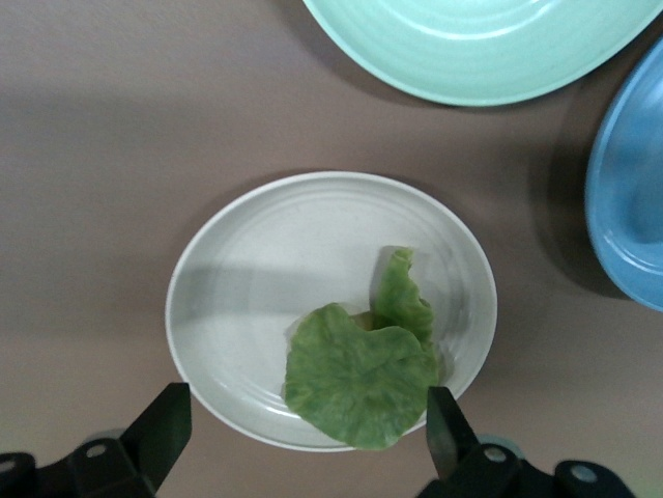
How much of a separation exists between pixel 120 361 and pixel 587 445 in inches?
14.68

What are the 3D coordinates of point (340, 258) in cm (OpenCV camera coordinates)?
(0.3, 0.3, 24.6)

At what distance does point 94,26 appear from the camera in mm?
192

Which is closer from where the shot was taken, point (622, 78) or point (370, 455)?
point (622, 78)

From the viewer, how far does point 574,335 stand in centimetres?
28.4

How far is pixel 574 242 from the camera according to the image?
0.253m

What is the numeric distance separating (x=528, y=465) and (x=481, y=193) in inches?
6.37

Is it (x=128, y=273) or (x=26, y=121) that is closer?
(x=26, y=121)

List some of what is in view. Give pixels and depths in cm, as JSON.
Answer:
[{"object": "lettuce", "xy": [363, 367], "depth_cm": 26.3}, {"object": "beige plate", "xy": [250, 270], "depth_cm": 24.4}]

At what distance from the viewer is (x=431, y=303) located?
25.8 centimetres

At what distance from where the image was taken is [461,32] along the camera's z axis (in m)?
0.193

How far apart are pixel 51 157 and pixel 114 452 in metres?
0.178

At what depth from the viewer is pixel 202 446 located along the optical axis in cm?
30.9

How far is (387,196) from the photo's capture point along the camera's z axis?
8.87 inches

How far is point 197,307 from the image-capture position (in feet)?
0.807

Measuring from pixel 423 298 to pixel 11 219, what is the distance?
0.248 metres

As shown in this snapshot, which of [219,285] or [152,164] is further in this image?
[219,285]

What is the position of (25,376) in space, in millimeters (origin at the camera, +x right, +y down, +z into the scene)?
(-212, 84, 272)
